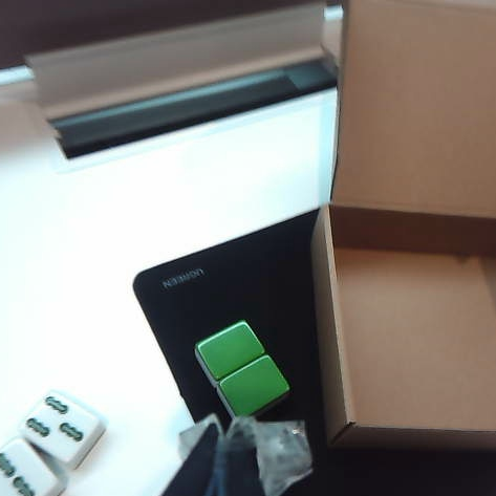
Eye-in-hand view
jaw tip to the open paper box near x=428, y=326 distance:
35.2 cm
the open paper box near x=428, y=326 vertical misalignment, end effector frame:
17.7 cm down
